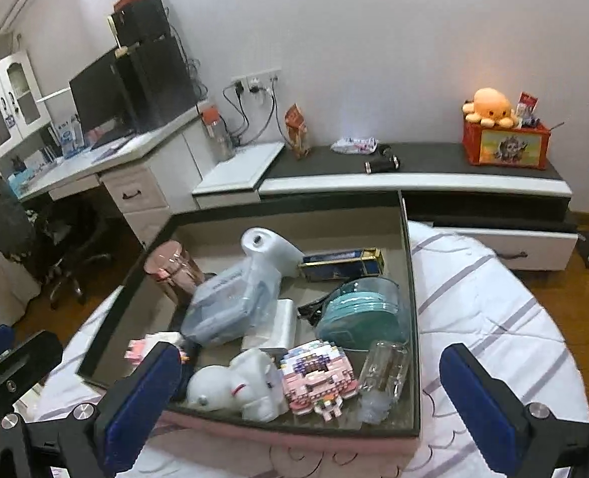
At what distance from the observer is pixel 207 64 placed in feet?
4.058

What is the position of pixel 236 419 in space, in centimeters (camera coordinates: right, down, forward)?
(-3.6, 10.7, 16.0)

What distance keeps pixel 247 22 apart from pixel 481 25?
94.2 centimetres

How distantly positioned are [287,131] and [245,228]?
3.673 feet

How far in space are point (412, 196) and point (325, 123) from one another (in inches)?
21.31

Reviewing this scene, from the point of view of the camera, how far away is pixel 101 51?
1268 mm

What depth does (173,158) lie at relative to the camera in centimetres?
114.3

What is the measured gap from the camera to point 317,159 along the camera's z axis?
1254 millimetres

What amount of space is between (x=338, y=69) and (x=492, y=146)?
0.670 meters

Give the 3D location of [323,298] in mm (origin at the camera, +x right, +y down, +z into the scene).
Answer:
(25, 53, 270)

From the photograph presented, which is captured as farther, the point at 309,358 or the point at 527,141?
the point at 527,141

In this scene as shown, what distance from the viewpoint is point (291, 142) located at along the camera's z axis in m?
1.293

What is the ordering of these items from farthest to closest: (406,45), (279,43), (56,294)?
1. (56,294)
2. (279,43)
3. (406,45)

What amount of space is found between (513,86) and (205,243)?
1293mm

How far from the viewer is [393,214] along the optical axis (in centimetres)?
31.2

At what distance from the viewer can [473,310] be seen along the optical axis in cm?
23.0

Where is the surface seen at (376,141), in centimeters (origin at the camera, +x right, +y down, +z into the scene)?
(34.5, -42.2, 124.6)

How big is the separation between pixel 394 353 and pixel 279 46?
128.7 cm

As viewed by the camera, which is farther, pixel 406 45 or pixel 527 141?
pixel 406 45

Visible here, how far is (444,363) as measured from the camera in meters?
0.097

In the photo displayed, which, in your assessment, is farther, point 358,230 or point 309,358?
point 358,230

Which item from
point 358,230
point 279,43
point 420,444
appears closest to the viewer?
point 420,444

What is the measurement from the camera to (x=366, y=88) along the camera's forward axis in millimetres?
1145
